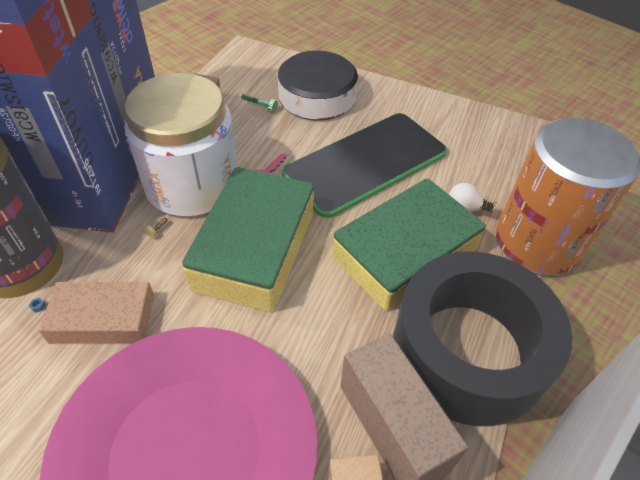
The width across the can at x=317, y=85 works out to 8.1 cm.
Looking at the box at x=400, y=412 and the jar at x=180, y=141, the one further back is the jar.
The estimated distance from the can at x=317, y=85 to the box at x=400, y=412 is 35.0 cm.
